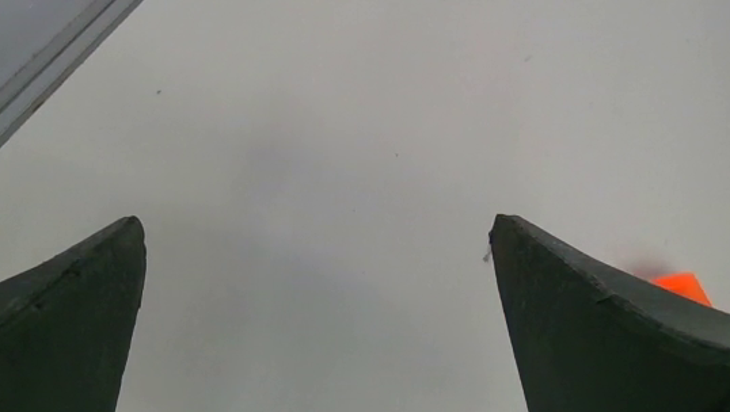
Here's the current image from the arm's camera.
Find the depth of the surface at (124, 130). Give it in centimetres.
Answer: 30.0
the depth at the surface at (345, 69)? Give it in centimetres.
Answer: 35.3
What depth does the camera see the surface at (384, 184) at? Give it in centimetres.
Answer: 30.7
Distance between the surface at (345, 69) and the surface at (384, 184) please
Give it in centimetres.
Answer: 8.8
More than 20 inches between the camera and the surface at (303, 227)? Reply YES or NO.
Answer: NO.
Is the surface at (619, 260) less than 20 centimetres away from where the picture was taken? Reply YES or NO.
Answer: NO.
